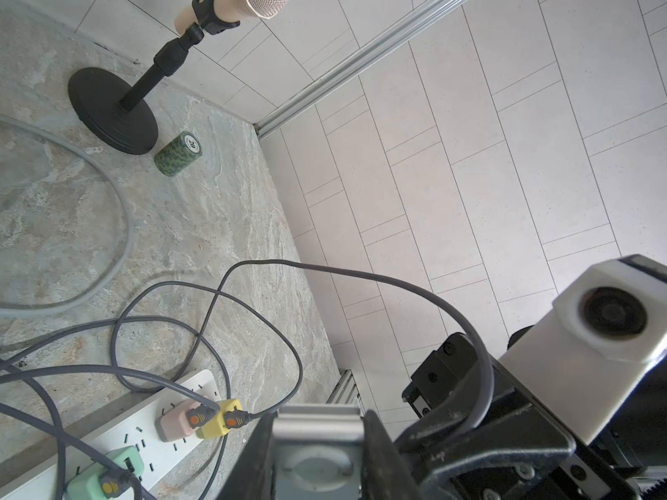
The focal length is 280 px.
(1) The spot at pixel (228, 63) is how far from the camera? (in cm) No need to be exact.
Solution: 57 cm
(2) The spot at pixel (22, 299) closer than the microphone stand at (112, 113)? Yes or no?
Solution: yes
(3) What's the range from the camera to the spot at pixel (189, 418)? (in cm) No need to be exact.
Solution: 27 cm
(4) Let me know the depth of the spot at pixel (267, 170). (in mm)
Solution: 756 mm
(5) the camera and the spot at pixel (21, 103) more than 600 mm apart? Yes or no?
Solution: no
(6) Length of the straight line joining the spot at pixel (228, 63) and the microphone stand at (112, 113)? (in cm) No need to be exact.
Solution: 28 cm
